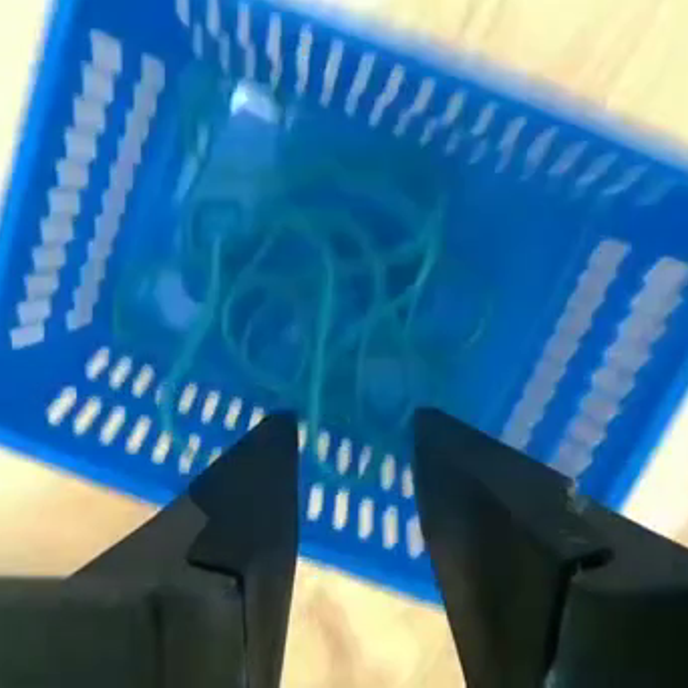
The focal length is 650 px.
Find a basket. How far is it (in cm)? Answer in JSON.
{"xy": [107, 165], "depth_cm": 16.3}
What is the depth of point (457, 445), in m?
0.09
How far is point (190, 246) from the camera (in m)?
0.19
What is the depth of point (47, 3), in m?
0.18
